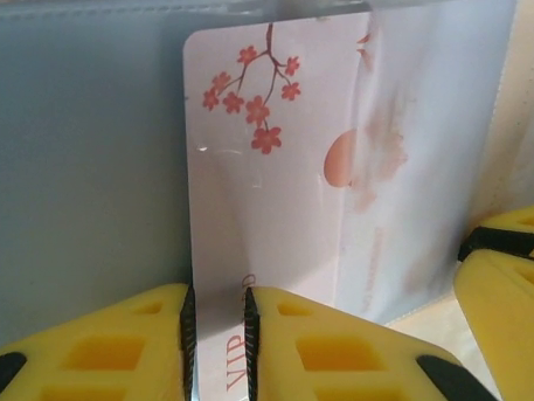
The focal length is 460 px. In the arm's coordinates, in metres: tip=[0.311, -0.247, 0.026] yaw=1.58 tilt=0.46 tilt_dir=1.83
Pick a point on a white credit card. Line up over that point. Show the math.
White credit card: at (272, 207)
Where the gripper would land: (214, 296)
Offset right in the image ≈ 0.013 m
Offset up in the image ≈ 0.018 m
Image right, in the arm's axes = (cos(yaw), sin(yaw)) = (cos(1.58), sin(1.58)) = (-0.009, 1.000)
Image up, in the arm's axes = (-sin(yaw), cos(yaw)) = (-1.000, -0.009)
Move = offset right × image right + offset up × image up = 0.013 × (-0.009, 1.000) + 0.018 × (-1.000, -0.009) = (-0.018, 0.013) m
Target = tip + move = (0.311, -0.247) + (-0.018, 0.013) = (0.293, -0.234) m
Length of the move = √((-0.018)² + 0.013²) = 0.022 m
Lined up before the move (within 0.02 m)? 0.022 ≥ 0.02, so no
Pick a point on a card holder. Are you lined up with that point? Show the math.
Card holder: at (513, 89)
Where the gripper would land: (214, 296)
Offset right in the image ≈ 0.093 m
Offset up in the image ≈ 0.034 m
Image right, in the arm's axes = (cos(yaw), sin(yaw)) = (cos(1.58), sin(1.58)) = (-0.009, 1.000)
Image up, in the arm's axes = (-sin(yaw), cos(yaw)) = (-1.000, -0.009)
Move = offset right × image right + offset up × image up = 0.093 × (-0.009, 1.000) + 0.034 × (-1.000, -0.009) = (-0.035, 0.093) m
Target = tip + move = (0.311, -0.247) + (-0.035, 0.093) = (0.276, -0.154) m
Length of the move = √((-0.035)² + 0.093²) = 0.099 m
Lined up (within 0.02 m)? 0.099 ≥ 0.02, so no
